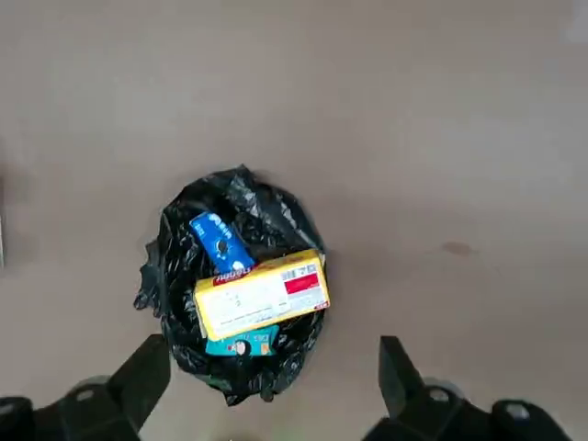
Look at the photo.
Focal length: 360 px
Q1. Can I get the width of the yellow box at column 242, row 300 in centimeters? No need to be exact. Return JSON.
A1. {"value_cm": 10}

Q2. I'd like the distance from the camera to the bag at column 268, row 218. Use centimeters. No need to be exact. Return JSON.
A2. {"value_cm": 54}

Q3. Figure out the length of the yellow box at column 242, row 300. Use centimeters. No need to be exact. Return JSON.
A3. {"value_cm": 20}

Q4. What depth does the camera see the yellow box at column 242, row 300 at in centimeters? No need to be exact. Return JSON.
A4. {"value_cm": 56}

